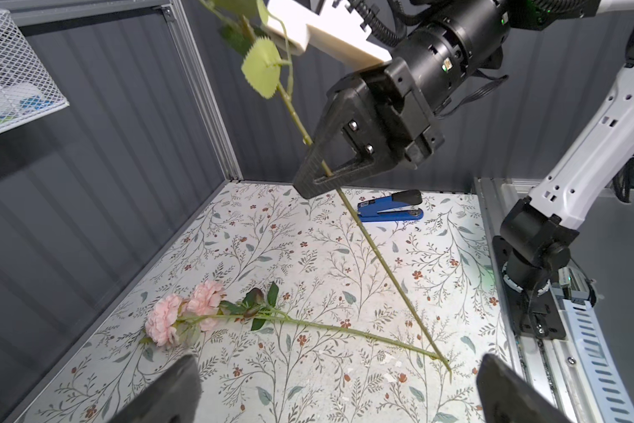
How far does the camera sit from the pink flower at (x=160, y=329)?
Around 17.0 in.

In the left-right direction, how far is the pink flower at (x=160, y=329) from the fingers?
Left: 10.6 in.

